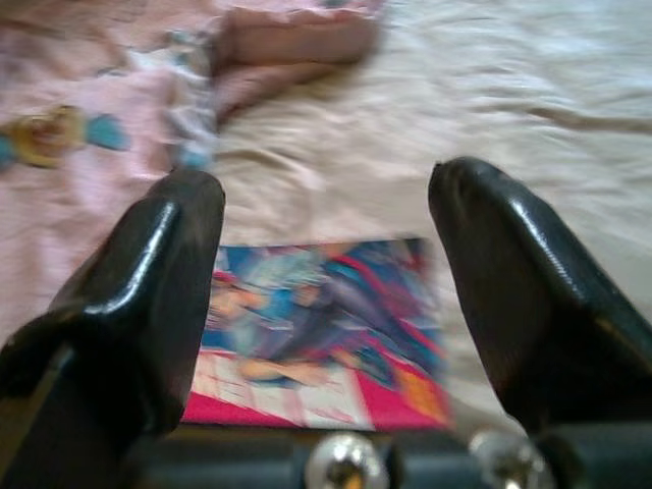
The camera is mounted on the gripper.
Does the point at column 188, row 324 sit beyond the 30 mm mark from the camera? yes
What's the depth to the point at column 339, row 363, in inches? roughly 11.6 in
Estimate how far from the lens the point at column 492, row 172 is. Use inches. roughly 3.0 in
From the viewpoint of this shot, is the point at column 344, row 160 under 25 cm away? no
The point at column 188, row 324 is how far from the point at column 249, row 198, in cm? roughly 35.1 cm
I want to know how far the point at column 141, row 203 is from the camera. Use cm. roughly 7.0 cm
